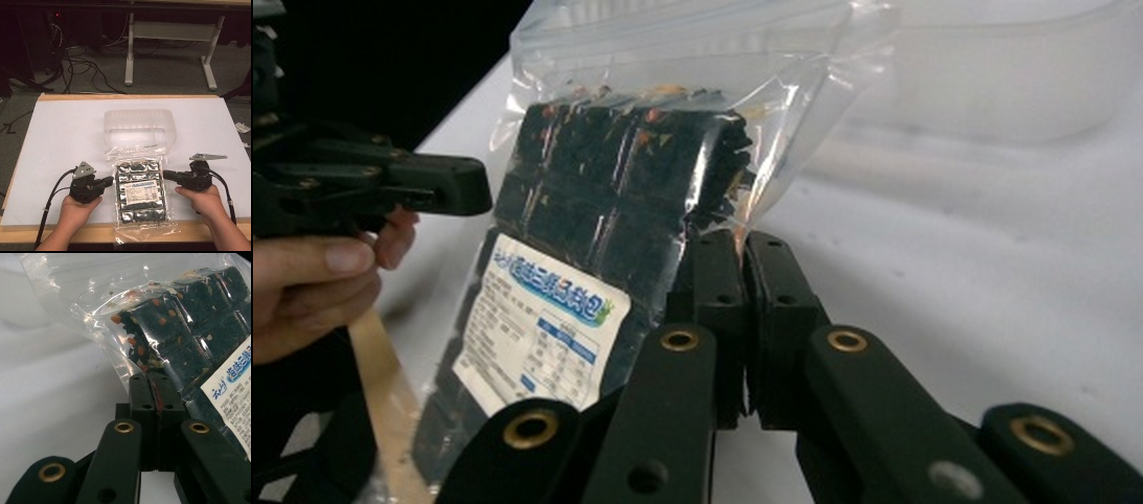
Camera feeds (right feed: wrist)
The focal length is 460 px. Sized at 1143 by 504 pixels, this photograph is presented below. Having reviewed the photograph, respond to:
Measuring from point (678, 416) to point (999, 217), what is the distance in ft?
0.424

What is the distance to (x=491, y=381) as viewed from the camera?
0.165 metres

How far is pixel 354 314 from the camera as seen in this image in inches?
9.50

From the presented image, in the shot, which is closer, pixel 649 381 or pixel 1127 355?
pixel 649 381

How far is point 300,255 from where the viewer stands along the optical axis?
202 millimetres

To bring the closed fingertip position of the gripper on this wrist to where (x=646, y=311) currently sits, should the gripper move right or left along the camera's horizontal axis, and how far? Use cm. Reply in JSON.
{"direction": "left", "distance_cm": 2.1}

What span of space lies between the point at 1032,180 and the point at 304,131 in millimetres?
301

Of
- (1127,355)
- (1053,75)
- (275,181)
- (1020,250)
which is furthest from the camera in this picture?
(275,181)

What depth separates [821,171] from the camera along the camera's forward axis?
0.181 meters

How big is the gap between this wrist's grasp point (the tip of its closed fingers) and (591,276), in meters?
0.044

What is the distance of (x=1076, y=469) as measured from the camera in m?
0.049

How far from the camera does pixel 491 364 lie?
0.167 meters

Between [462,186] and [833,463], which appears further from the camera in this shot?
[462,186]

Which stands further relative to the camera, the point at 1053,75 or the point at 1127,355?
the point at 1053,75

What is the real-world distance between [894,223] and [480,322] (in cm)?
15.7

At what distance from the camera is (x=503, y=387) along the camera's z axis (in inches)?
6.25

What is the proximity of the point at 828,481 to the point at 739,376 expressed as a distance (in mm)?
22

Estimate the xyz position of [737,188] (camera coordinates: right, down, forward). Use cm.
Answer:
(1.0, -1.6, 11.9)

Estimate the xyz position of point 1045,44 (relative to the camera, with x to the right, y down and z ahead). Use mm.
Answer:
(123, -73, 160)

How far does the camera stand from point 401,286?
31.4 cm

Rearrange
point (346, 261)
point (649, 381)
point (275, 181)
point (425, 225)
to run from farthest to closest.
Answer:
point (425, 225)
point (346, 261)
point (275, 181)
point (649, 381)

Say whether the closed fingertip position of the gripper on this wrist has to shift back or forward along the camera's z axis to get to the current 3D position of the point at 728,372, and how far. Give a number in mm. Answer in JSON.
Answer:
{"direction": "back", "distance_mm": 33}

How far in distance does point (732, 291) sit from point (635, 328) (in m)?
0.038

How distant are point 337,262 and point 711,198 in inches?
7.68

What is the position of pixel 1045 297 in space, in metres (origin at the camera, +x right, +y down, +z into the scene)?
(0.093, 0.012, 0.122)

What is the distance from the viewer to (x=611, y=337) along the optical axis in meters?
0.118

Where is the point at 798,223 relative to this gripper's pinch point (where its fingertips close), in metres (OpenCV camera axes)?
(0.029, -0.017, 0.062)
